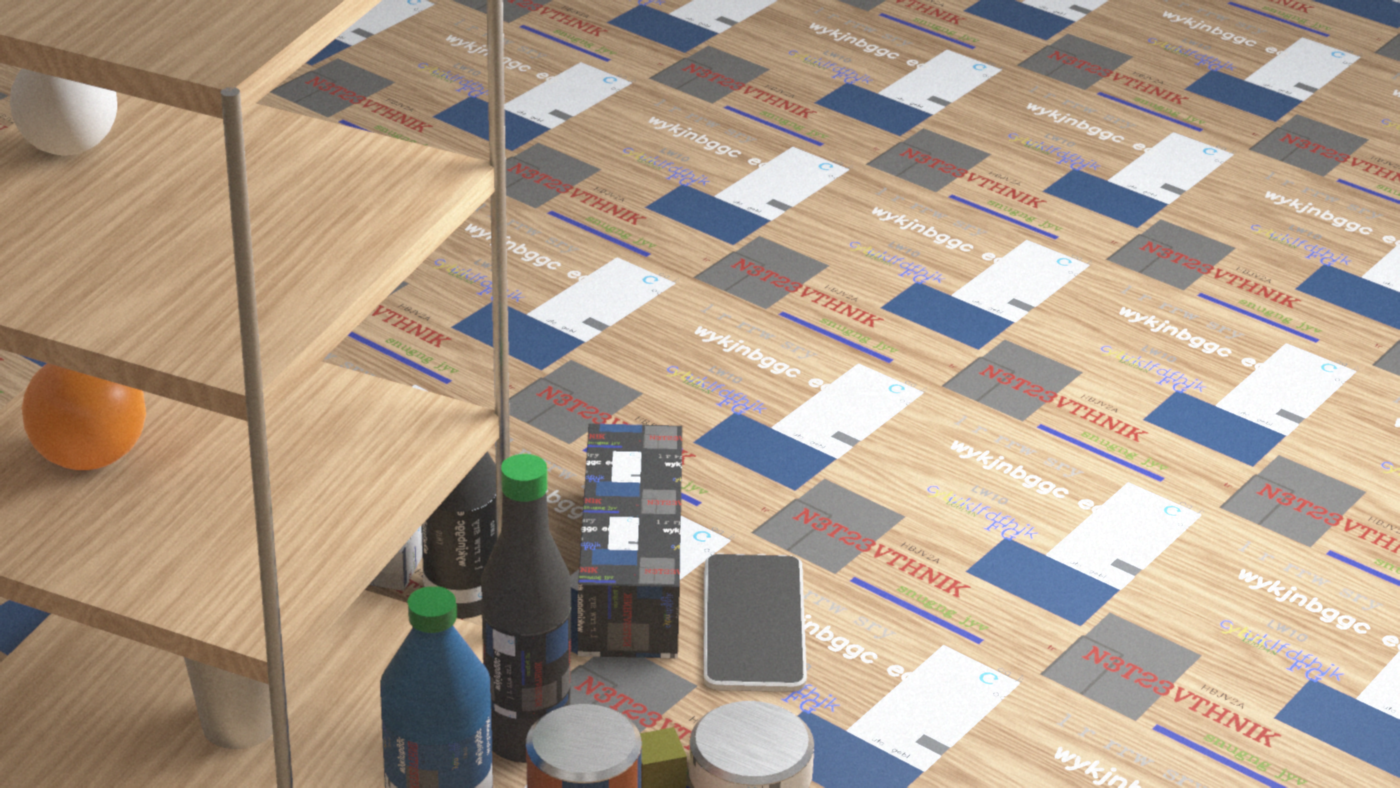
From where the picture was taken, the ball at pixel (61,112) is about 5.7 ft away.
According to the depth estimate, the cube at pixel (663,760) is 6.2 ft from the camera.
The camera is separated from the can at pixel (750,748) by 6.2 ft.
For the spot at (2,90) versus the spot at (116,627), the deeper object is the spot at (2,90).
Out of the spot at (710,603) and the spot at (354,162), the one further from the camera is the spot at (710,603).
